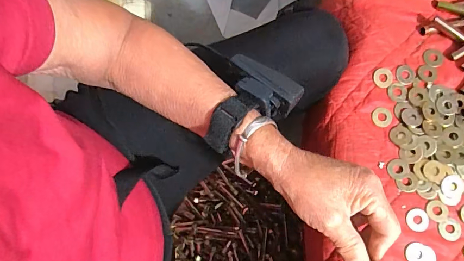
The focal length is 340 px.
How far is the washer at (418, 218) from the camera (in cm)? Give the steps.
Edge pixels: (417, 207), (417, 232)
True span ~ 2.8 cm
Apparent span = 232 - 207 = 25 px
Distance = focal length * true span / apparent span = 340 * 2.8 / 25 = 38.1 cm
